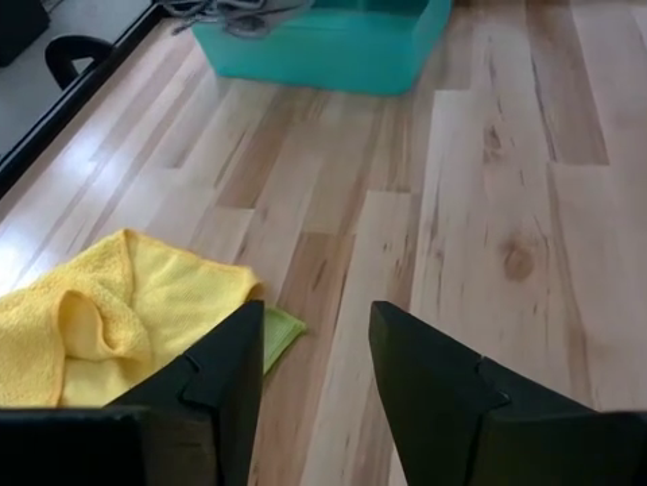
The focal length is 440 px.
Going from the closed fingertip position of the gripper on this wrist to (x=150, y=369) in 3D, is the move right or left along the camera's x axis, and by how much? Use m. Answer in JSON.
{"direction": "left", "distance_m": 0.109}

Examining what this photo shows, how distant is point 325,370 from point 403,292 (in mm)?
75

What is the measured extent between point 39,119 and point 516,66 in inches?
20.34

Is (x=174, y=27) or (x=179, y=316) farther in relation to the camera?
(x=174, y=27)

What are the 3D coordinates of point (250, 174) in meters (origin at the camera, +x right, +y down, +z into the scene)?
(-0.067, -0.061, 0.391)

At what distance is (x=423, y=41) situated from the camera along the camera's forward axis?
440 mm

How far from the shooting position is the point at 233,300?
290 mm

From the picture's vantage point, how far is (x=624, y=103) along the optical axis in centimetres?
39.3

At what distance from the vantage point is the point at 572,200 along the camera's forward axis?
331mm

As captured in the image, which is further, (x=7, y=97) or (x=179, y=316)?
(x=7, y=97)

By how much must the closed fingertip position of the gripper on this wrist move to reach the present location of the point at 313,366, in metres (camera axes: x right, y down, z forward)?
(-0.007, 0.056, 0.158)

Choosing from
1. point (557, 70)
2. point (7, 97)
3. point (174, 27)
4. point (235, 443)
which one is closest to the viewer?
point (235, 443)

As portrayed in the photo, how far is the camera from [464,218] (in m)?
0.33

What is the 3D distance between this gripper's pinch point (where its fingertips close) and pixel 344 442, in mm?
156

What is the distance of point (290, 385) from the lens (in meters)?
0.26

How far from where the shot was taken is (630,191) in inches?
13.00

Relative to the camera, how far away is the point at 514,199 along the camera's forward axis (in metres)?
0.34

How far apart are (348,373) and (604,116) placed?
31.1 centimetres

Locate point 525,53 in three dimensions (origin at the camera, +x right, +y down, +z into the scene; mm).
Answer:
(204, -193, 463)

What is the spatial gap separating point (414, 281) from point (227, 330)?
231mm

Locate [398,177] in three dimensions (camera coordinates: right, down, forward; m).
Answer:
(0.061, -0.054, 0.367)

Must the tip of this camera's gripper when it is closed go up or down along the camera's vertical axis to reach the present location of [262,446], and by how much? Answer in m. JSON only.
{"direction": "down", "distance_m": 0.093}

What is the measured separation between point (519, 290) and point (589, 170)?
0.424ft

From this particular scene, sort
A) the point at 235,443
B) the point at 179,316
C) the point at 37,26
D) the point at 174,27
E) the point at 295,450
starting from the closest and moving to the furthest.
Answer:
the point at 235,443, the point at 295,450, the point at 179,316, the point at 174,27, the point at 37,26

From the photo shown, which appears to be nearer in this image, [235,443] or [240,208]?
[235,443]

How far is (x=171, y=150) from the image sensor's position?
43.1 centimetres

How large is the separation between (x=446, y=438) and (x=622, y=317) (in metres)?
0.25
